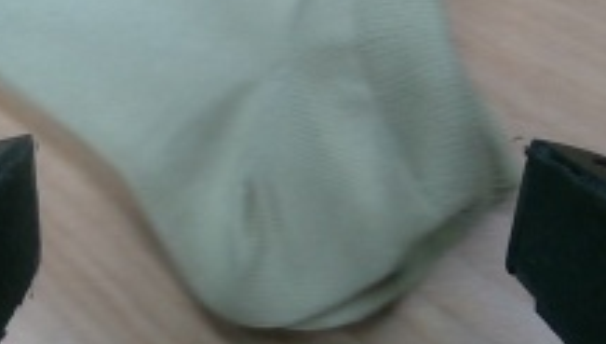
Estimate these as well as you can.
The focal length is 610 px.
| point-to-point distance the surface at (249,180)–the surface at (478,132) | 4.8 cm |
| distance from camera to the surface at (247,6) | 15.0 cm |
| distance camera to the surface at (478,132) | 13.1 cm |
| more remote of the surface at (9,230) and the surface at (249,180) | the surface at (249,180) |
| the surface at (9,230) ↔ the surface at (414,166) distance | 8.0 cm |
